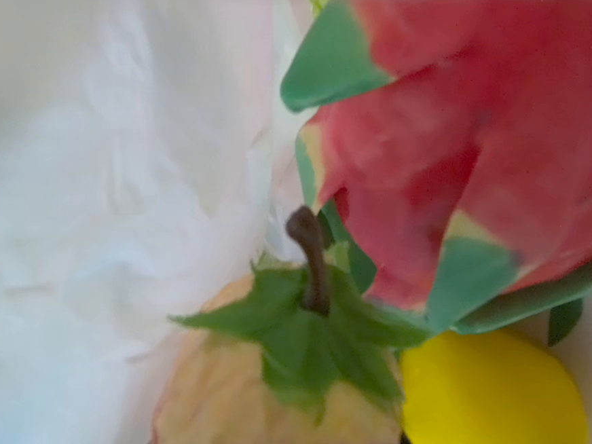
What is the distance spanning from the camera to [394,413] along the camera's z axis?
7.2 cm

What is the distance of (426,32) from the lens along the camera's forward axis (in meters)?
0.098

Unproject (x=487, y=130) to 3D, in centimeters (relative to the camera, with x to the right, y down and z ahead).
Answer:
(4.3, -2.0, 10.4)

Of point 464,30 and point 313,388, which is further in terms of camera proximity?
point 464,30

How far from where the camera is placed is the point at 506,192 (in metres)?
0.101

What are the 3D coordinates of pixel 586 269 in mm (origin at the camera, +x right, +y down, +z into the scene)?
(75, 11, 124)

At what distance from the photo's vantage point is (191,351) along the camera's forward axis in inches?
2.92

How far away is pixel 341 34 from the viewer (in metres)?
0.108

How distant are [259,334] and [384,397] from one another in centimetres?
2.1

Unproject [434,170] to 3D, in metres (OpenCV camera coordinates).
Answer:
(0.034, -0.012, 0.113)

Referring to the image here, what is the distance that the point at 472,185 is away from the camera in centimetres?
10.3

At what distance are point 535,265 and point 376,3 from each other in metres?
0.065

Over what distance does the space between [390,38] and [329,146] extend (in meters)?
0.035

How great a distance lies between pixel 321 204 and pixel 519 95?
2.35 inches

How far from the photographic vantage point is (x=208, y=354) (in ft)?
0.235

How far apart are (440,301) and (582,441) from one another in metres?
0.079

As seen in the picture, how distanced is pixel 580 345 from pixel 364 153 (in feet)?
0.366

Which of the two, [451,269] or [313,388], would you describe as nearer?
[313,388]

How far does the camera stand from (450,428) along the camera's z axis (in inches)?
6.12

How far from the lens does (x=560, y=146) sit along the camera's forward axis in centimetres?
9.9
